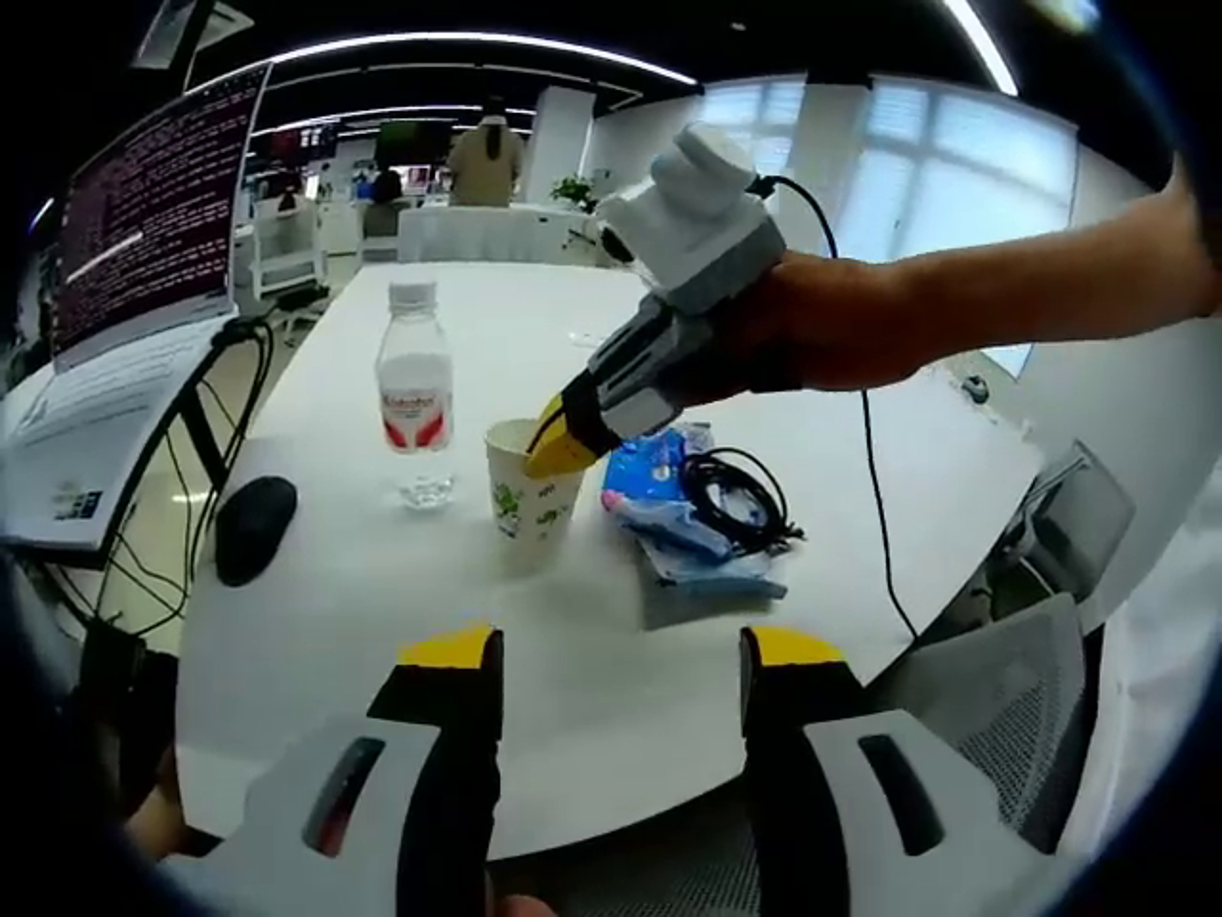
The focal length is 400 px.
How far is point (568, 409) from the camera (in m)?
0.21
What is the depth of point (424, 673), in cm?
7.6
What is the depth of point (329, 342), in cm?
47.7
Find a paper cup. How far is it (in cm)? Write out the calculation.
Position in the image: (531, 507)
Endpoints: (492, 491), (581, 482)
Span in the image = √((581 − 492)² + (491 − 482)²) = 89 px
Real span ≈ 5.7 cm
Distance from the camera = focal length × real span ÷ span in the image = 400 × 5.7 ÷ 89 = 25.6 cm
